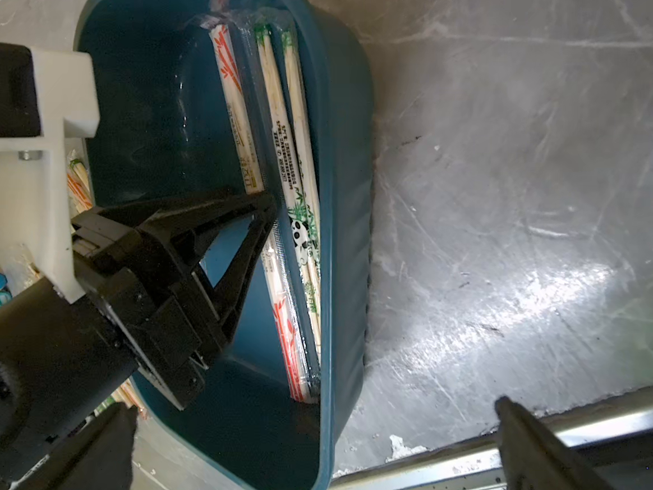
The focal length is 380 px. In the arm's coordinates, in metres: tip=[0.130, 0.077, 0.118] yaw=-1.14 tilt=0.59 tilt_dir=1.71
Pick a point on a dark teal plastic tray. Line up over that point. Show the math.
Dark teal plastic tray: at (162, 150)
Where the gripper would land: (431, 252)
Error right in the image ~ -0.159 m
Error up in the image ~ 0.038 m
Image right, in the arm's axes = (cos(yaw), sin(yaw)) = (cos(-1.14), sin(-1.14)) = (0.418, -0.909)
Image up, in the arm's axes = (-sin(yaw), cos(yaw)) = (0.909, 0.418)
Move = error right * image right + error up * image up = -0.159 * (0.418, -0.909) + 0.038 * (0.909, 0.418) = (-0.032, 0.160) m
New position = tip + move = (0.130, 0.077) + (-0.032, 0.160) = (0.098, 0.237) m
Distance to move = sqrt((-0.032)**2 + 0.160**2) = 0.163 m
Lined up to begin with (within 0.02 m)? 0.163 >= 0.02, so no
